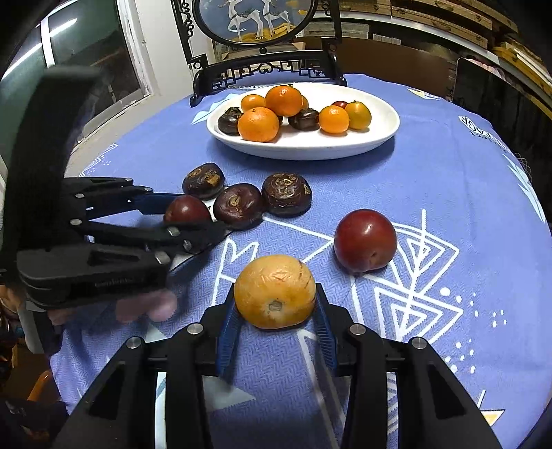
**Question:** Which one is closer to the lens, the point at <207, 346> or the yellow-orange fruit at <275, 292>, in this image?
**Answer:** That would be the point at <207, 346>.

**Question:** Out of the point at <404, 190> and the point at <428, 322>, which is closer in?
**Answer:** That would be the point at <428, 322>.

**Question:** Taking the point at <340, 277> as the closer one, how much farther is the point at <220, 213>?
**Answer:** Estimated 2.8 centimeters.

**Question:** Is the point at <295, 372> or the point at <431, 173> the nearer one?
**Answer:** It's the point at <295, 372>.

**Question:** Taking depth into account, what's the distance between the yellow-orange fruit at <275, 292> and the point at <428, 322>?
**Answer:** About 10.1 centimeters, straight-line.

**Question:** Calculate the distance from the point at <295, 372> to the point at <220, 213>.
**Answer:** Roughly 12.2 centimeters in a straight line.

